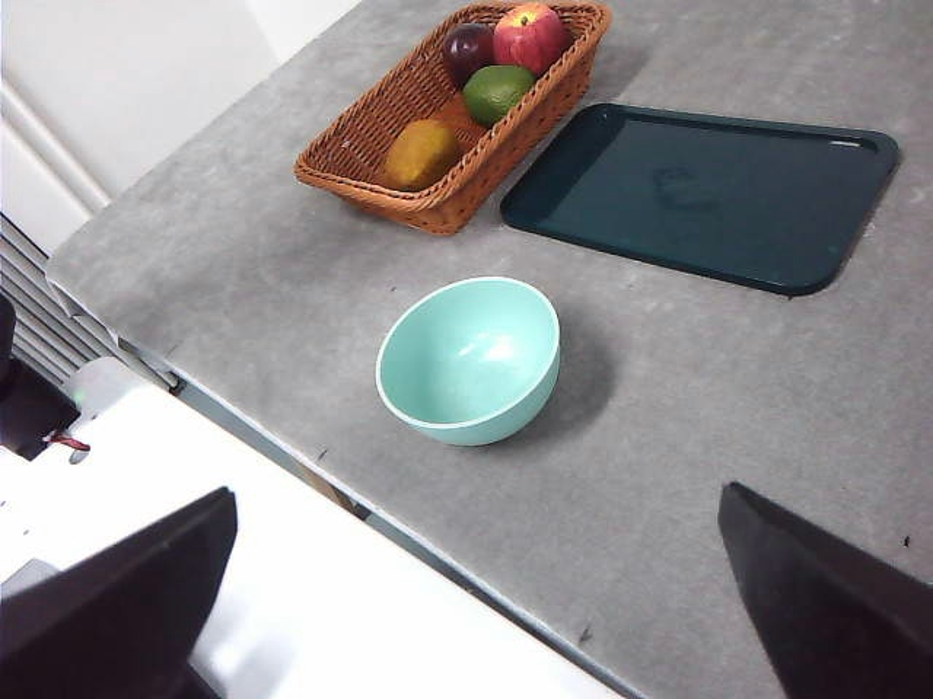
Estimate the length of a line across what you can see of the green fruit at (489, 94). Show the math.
Real size ≈ 6.0 cm
Endpoints: (470, 114), (518, 65)
Apparent size = √((518 - 470)² + (114 - 65)²) = 69 px
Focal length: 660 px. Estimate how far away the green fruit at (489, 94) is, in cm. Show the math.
Distance from the camera = focal length × real size / apparent size = 660 × 6.0 / 69 = 57.4 cm
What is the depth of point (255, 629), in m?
0.393
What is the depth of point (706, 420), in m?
0.387
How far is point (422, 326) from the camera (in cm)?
45.6
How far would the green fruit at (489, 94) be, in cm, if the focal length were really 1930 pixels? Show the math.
Distance from the camera = focal length × real size / apparent size = 1930 × 6.0 / 69 = 167.8 cm
